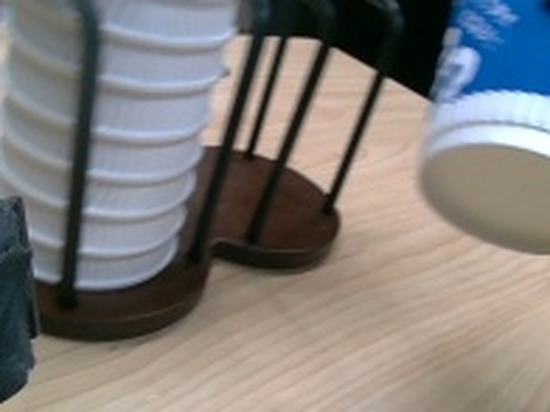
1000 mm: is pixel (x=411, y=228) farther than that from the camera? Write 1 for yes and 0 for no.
0
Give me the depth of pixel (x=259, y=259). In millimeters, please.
298 mm.
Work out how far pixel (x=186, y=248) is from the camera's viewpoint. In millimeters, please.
275 mm.
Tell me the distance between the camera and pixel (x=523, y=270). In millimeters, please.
388 mm.
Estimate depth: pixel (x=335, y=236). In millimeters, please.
329 mm.
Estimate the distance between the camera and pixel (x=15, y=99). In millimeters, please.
204 mm.
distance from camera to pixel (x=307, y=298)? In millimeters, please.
292 mm.
